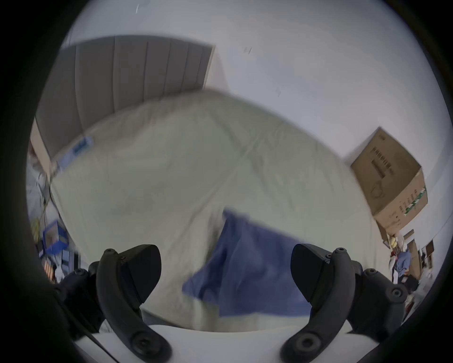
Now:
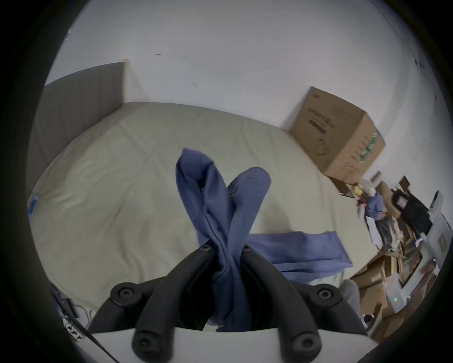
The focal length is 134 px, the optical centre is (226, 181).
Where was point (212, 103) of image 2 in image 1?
[290, 116]
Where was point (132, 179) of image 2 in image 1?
[228, 165]
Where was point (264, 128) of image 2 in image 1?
[333, 156]
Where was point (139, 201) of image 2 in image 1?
[237, 192]
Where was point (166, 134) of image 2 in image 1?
[256, 133]
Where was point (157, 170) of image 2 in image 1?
[254, 165]
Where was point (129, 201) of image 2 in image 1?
[225, 188]
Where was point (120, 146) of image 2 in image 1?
[209, 127]
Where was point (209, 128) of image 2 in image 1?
[292, 141]
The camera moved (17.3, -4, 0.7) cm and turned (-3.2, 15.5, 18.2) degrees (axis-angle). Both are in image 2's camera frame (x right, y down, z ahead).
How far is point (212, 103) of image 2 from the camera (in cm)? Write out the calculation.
Same point in image 1: (290, 116)
Lens distortion: too large to triangulate
Estimated depth ~ 94.1 cm
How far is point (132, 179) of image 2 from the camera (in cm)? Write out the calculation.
Same point in image 1: (228, 165)
Lens distortion: too large to triangulate
Estimated depth ~ 33.6 cm
